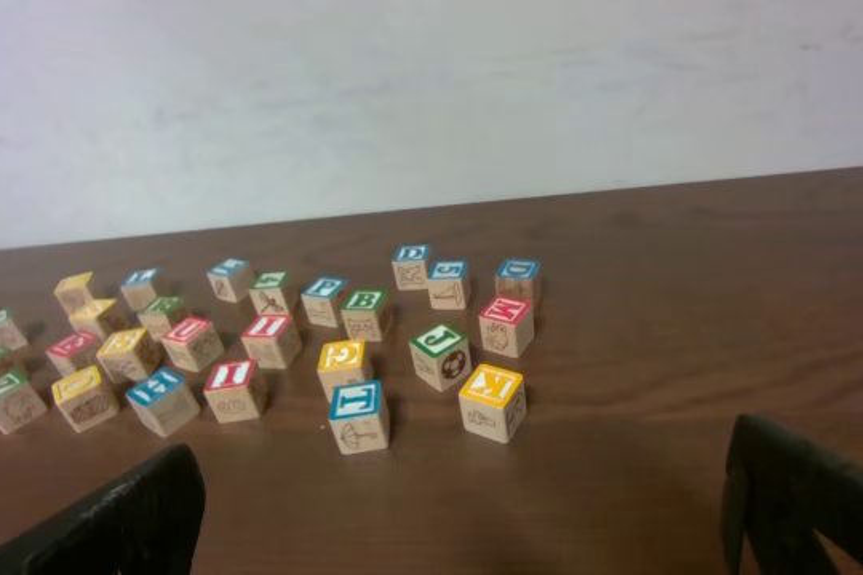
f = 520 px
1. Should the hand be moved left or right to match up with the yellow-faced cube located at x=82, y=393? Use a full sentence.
From the hand's current position, the yellow-faced cube located at x=82, y=393 is to the left.
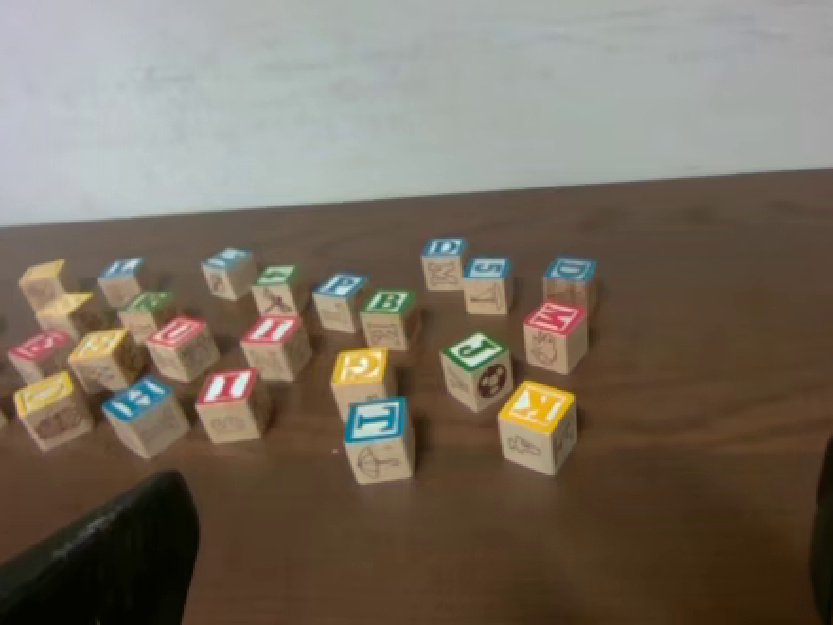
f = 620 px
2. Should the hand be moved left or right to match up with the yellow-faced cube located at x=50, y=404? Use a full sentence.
From the hand's current position, the yellow-faced cube located at x=50, y=404 is to the left.
